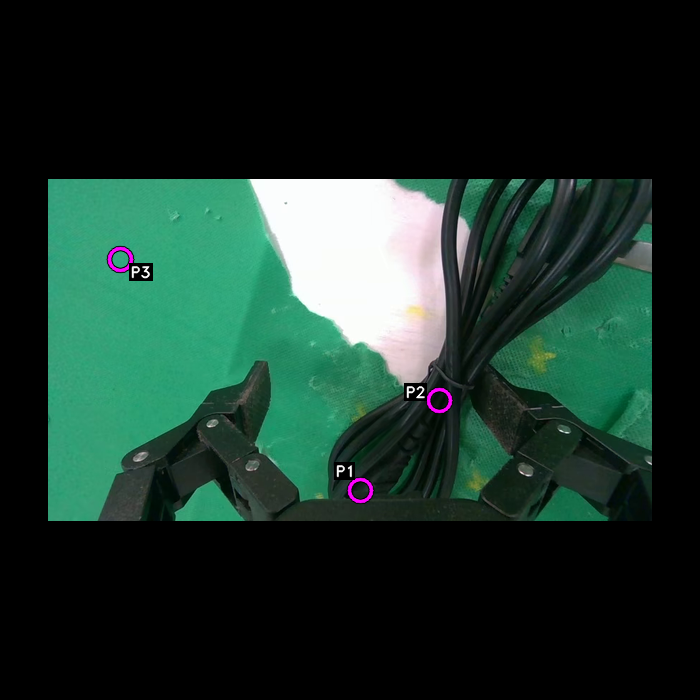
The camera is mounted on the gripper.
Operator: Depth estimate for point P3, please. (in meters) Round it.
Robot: 0.20 meters
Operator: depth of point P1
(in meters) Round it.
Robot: 0.17 meters
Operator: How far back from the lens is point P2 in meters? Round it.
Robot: 0.15 meters
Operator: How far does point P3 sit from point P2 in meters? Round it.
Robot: 0.22 meters
